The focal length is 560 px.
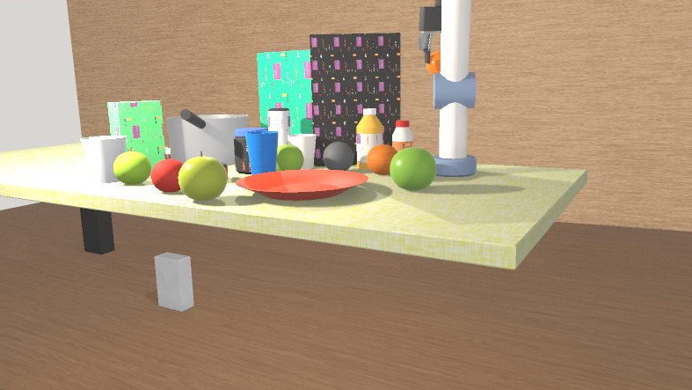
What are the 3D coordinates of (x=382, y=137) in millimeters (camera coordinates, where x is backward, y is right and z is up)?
(-1255, 83, 128)

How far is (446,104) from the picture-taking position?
1.119m

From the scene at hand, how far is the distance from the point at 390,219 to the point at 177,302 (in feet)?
7.122

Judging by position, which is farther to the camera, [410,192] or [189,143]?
[189,143]

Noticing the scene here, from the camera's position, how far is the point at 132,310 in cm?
275.1

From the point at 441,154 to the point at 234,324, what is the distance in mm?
1720

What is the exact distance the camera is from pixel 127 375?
2131 mm

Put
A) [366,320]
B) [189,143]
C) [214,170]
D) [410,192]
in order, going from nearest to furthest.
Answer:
[214,170], [410,192], [189,143], [366,320]

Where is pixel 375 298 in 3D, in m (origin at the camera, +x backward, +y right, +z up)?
(-2.832, 0.151, -0.523)

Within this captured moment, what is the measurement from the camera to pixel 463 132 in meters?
1.132

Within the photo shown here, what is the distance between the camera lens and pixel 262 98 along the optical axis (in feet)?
4.854

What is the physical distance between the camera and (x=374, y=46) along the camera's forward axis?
126.8 cm

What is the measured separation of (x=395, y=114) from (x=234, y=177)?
399mm

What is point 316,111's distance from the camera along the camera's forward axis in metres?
1.288

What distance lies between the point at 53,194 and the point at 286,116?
527 mm

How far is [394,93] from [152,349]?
5.388ft

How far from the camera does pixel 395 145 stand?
4.014 ft

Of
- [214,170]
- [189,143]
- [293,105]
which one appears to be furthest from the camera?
[293,105]

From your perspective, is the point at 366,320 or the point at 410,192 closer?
the point at 410,192

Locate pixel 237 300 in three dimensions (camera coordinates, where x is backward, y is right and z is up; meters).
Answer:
(-2.847, -0.549, -0.535)

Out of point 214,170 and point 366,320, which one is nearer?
point 214,170

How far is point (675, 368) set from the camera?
6.905ft

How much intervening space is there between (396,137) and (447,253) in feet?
1.822
